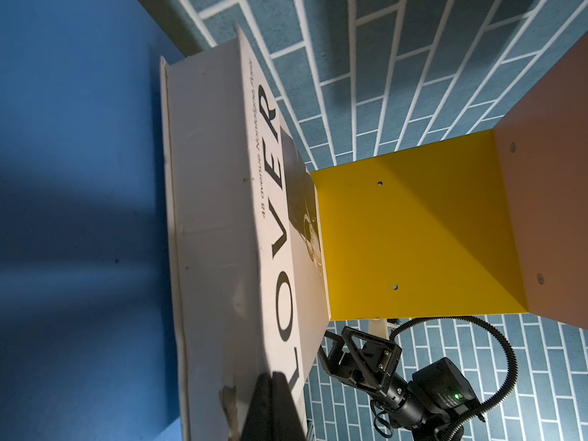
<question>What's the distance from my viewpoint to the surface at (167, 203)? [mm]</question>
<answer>About 106 mm.</answer>
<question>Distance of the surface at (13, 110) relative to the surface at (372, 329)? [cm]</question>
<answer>Roughly 45.5 cm.</answer>
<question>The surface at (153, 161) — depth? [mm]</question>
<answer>About 111 mm.</answer>
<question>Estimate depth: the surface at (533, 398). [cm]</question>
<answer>The depth is 75.1 cm.</answer>
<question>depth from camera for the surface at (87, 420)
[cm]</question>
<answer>That's 6.5 cm.</answer>
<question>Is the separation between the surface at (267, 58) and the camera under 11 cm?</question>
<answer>No</answer>
